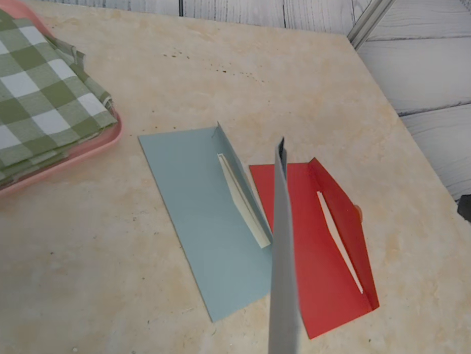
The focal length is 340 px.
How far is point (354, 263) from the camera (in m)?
0.46
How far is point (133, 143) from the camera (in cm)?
39.5
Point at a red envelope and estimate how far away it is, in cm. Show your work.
Location: (332, 299)
Edge pixels: (309, 162), (343, 323)
Apparent span = sqrt((343 - 309)^2 + (323 - 162)^2) = 165 px
True span ≈ 21.4 cm
Depth = focal length * true span / apparent span = 340 * 21.4 / 165 = 44.1 cm
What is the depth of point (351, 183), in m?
0.56
